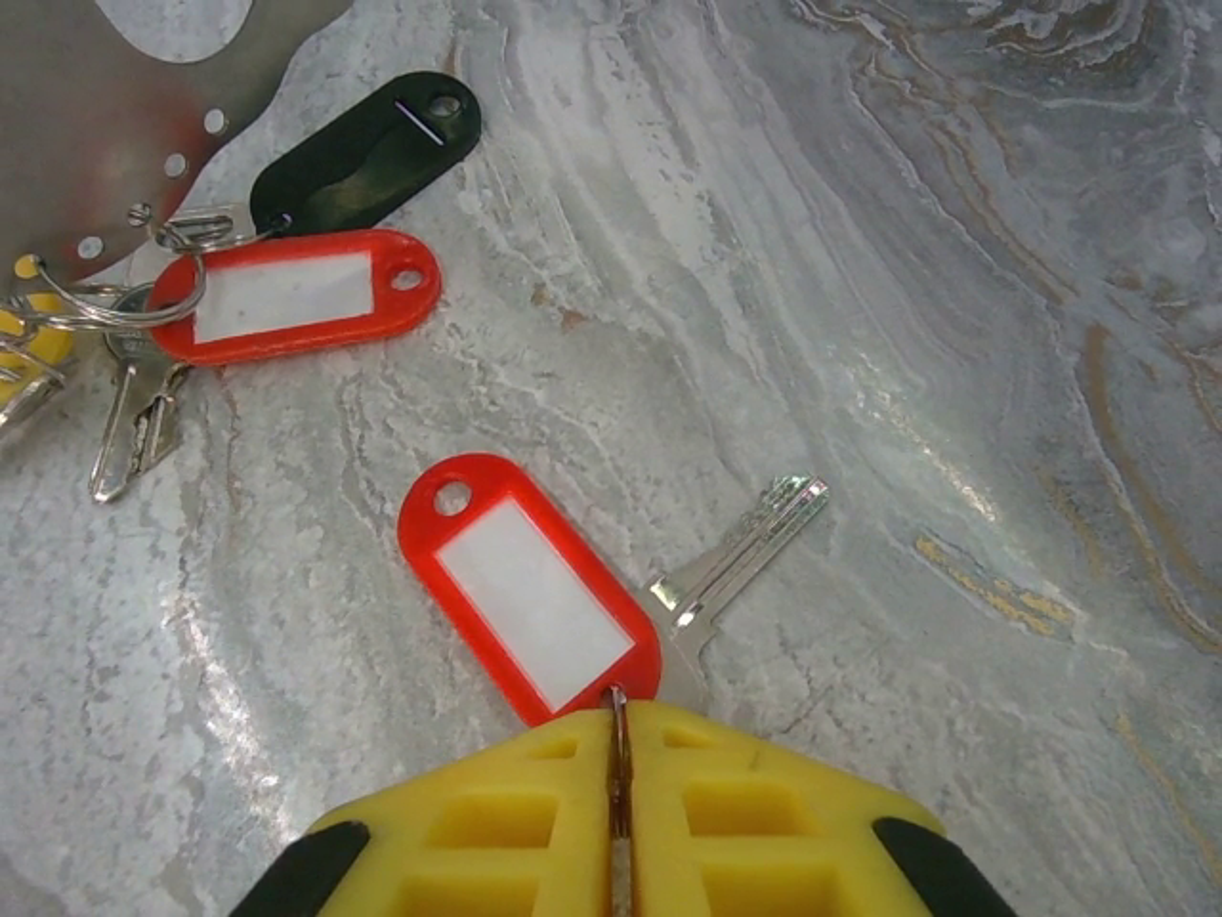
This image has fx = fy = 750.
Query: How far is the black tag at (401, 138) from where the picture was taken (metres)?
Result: 0.143 m
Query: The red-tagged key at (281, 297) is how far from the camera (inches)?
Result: 5.1 in
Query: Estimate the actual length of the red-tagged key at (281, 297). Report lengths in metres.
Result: 0.042 m
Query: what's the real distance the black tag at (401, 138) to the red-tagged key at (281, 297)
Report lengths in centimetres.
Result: 4.0 cm
